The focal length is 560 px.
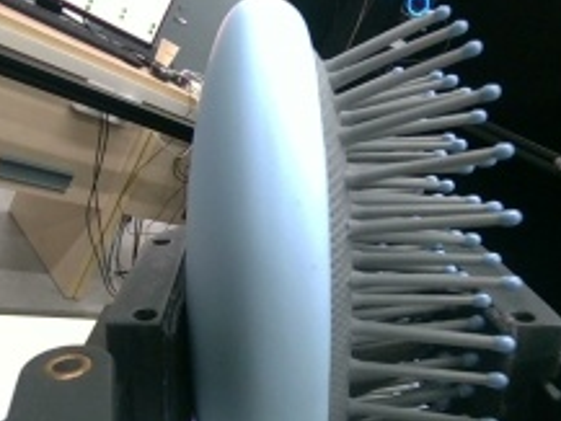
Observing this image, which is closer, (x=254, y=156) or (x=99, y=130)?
(x=254, y=156)

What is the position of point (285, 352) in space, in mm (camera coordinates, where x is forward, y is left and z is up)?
(73, -1, -19)

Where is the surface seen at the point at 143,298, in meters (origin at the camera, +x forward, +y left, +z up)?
(0.087, 0.022, -0.014)

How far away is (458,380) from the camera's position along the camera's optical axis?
0.083 m

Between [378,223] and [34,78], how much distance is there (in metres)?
1.062

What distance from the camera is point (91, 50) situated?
146.9cm

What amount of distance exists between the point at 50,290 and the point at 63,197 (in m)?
0.347

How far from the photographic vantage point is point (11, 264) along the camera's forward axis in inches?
67.85

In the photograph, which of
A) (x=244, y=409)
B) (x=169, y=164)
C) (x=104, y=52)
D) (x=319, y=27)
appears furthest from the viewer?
(x=169, y=164)

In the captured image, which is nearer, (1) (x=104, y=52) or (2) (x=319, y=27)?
(2) (x=319, y=27)

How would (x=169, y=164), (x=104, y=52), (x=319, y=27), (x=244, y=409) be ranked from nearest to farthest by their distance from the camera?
1. (x=244, y=409)
2. (x=319, y=27)
3. (x=104, y=52)
4. (x=169, y=164)

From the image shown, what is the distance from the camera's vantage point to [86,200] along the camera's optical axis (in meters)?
1.599

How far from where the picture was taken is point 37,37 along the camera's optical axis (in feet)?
4.241

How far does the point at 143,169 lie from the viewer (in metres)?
1.652

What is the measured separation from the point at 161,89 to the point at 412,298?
1.557 metres

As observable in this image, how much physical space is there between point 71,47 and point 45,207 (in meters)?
0.697

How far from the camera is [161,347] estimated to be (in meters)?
0.079

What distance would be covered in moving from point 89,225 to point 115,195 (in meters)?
0.125

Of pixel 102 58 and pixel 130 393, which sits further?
pixel 102 58

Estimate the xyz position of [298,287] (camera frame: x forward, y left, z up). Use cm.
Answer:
(7.3, -0.2, -1.0)

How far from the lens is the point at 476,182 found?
1318 mm

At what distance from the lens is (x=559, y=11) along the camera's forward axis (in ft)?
4.063

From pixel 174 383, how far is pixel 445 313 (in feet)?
0.144
